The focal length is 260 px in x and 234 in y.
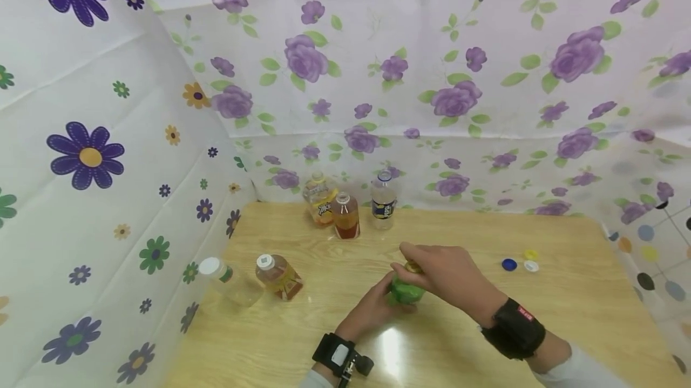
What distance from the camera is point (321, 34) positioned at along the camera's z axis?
44.9 cm

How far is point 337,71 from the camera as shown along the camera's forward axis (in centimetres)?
49.8

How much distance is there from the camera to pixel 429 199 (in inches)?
29.19

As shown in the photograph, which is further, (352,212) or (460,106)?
(352,212)

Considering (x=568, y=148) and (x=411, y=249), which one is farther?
(x=568, y=148)

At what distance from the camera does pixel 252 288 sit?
0.652 meters

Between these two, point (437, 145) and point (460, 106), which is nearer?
point (460, 106)

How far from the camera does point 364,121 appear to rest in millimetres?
577

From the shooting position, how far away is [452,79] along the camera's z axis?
1.568 feet

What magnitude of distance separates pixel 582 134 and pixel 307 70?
57.4 cm

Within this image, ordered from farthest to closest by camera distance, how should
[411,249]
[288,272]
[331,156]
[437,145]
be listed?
[331,156] > [437,145] > [288,272] > [411,249]

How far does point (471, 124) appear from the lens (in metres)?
0.546

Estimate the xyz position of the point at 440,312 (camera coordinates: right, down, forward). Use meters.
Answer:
(0.185, 0.261, 0.529)

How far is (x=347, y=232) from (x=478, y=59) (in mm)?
493

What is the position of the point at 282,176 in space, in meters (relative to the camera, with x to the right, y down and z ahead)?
(-0.180, -0.057, 0.737)

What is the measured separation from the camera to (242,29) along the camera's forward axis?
1.469ft

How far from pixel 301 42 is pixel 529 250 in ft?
2.408

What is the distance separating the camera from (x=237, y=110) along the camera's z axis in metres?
0.559

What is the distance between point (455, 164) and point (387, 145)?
0.575ft

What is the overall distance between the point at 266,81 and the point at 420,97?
0.998ft

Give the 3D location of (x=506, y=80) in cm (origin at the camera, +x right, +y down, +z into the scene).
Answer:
(27.9, -22.3, 46.4)

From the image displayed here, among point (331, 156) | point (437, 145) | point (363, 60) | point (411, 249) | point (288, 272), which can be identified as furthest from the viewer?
point (331, 156)

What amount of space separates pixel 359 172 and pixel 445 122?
9.74 inches
